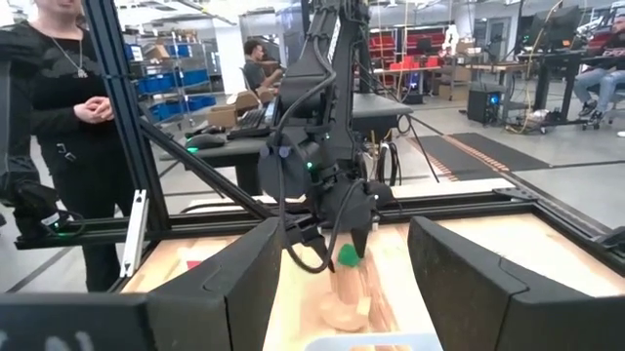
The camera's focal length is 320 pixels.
point [235, 33] distance from viewpoint = 4.29 metres
distance camera to point [287, 314] = 0.41 metres
real distance point [439, 137] to point [235, 33] = 3.10 metres
